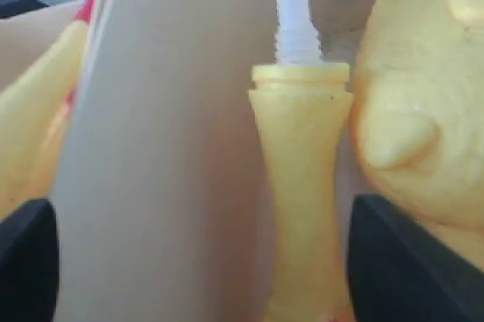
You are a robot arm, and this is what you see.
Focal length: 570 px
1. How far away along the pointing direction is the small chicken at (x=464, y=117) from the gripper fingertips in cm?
8
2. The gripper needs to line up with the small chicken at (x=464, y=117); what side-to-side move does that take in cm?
right: 9
